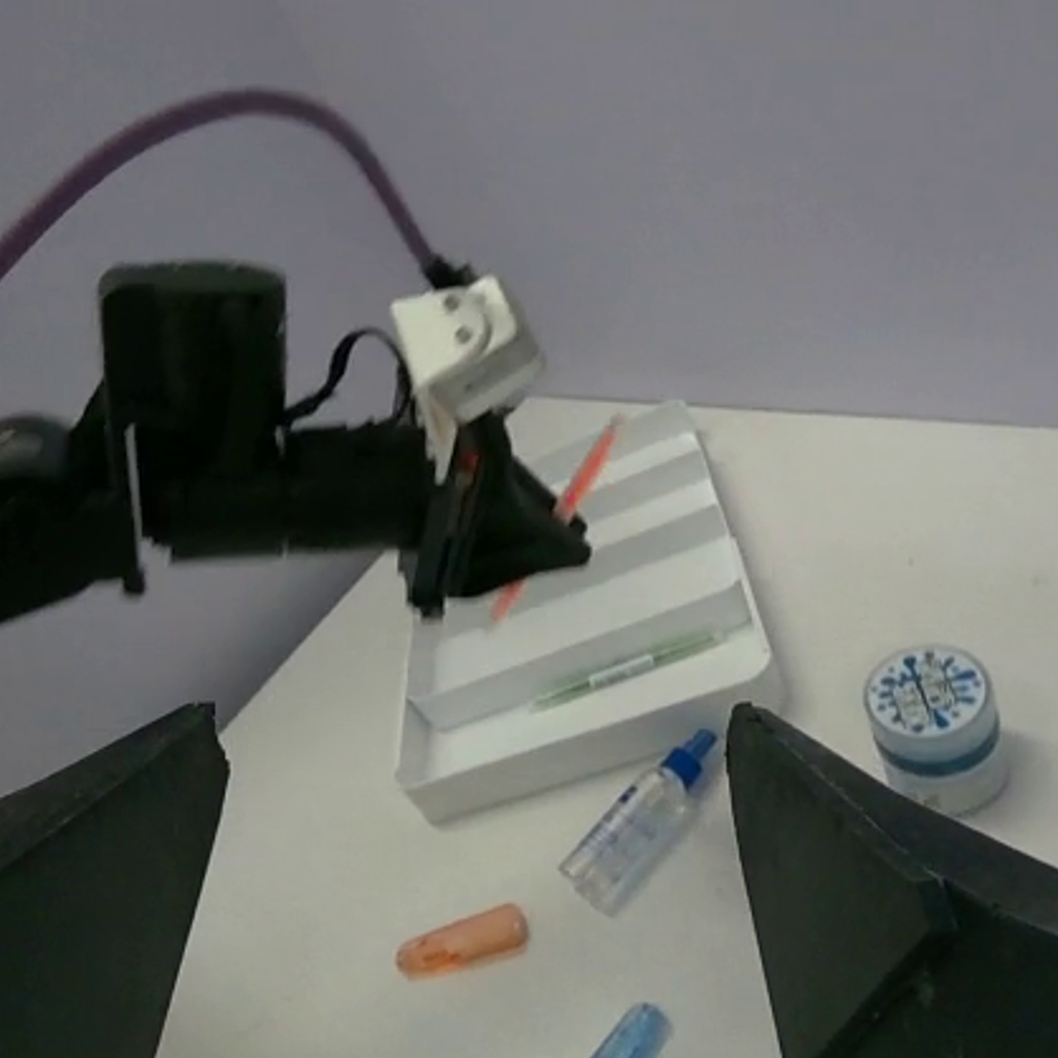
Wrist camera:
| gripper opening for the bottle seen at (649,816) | 45 millimetres |
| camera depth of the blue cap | 608 millimetres |
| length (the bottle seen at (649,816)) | 124 millimetres |
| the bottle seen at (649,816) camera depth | 595 millimetres |
